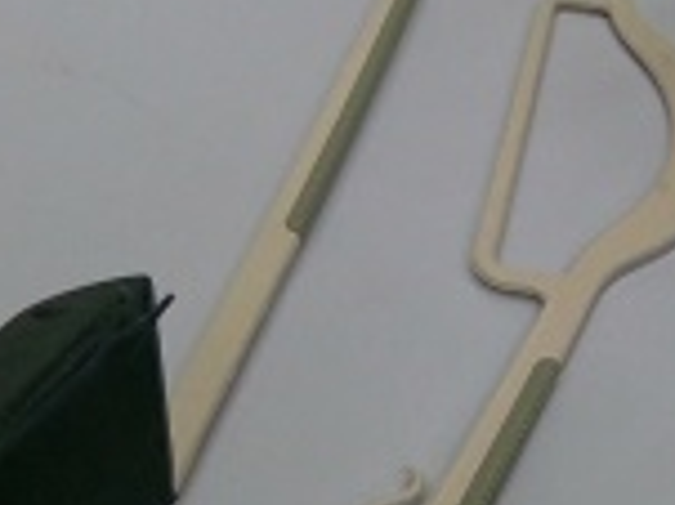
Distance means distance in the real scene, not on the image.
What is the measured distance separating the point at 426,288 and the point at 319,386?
4.2cm

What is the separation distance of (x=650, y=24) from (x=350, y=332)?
0.585ft

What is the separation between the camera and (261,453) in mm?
224

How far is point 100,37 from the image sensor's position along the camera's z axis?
1.138ft

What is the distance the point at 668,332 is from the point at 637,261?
0.024 m

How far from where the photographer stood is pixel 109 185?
11.51 inches

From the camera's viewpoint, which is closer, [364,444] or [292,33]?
[364,444]

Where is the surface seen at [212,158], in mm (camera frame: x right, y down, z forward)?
(-36, -28, 300)

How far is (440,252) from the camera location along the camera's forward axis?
0.875ft

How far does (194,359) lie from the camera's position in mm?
241

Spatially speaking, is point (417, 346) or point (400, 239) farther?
point (400, 239)

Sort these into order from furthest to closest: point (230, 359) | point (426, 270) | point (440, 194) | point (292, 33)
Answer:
point (292, 33) → point (440, 194) → point (426, 270) → point (230, 359)

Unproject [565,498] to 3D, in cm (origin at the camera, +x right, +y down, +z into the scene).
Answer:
(5.1, 5.5, 21.1)

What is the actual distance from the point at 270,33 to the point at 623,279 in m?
0.159

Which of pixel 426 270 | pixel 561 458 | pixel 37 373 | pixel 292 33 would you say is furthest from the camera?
pixel 292 33

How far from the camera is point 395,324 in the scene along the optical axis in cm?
24.9

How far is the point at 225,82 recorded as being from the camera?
12.87 inches

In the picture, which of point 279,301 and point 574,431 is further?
point 279,301

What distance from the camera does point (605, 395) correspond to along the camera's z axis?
230mm

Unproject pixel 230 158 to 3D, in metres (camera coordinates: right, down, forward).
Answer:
(-0.031, -0.028, 0.299)

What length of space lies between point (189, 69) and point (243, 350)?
0.127 m

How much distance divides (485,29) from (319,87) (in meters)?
0.068

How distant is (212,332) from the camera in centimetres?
24.6
